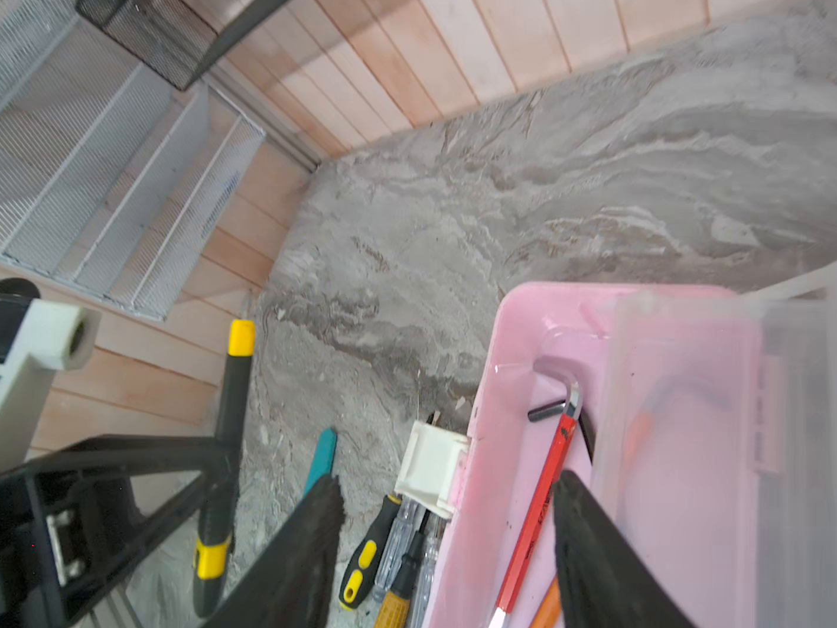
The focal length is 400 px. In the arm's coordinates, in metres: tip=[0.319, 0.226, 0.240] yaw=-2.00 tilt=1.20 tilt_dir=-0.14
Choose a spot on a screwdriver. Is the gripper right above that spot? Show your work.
Screwdriver: pixel (397, 602)
Where the gripper would land: (652, 547)
Offset right in the picture ≈ -0.190 m
Offset up in the picture ≈ -0.025 m
Picture right, in the arm's axes = (cos(yaw), sin(yaw)) = (cos(-2.00), sin(-2.00)) = (-0.416, -0.909)
Picture up, in the arm's axes = (-sin(yaw), cos(yaw)) = (0.909, -0.416)
Move = offset right · picture right + offset up · picture up = -0.190 · (-0.416, -0.909) + (-0.025) · (0.909, -0.416) = (0.056, 0.183) m
New position = tip + move = (0.319, 0.226) + (0.056, 0.183) = (0.375, 0.409) m
Length of the move = √(0.056² + 0.183²) = 0.191 m
Lined up (within 0.02 m)? 0.191 ≥ 0.02, so no
